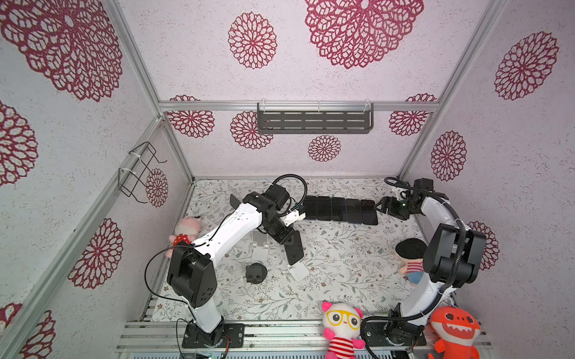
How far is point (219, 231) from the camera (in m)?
0.507
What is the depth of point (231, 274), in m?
0.895
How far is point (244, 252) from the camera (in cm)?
95.5
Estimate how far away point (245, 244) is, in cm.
98.2
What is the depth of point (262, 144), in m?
1.122
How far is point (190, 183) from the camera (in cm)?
127.6
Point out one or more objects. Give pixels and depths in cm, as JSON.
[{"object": "blue-edged black phone", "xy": [354, 210], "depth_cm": 110.4}, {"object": "black round phone stand", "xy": [257, 273], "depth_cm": 85.1}]
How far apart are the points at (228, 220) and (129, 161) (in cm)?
50.6
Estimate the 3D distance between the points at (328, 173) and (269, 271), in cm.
65.5
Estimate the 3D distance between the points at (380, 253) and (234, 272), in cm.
61.9
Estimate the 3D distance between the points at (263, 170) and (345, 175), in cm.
47.0
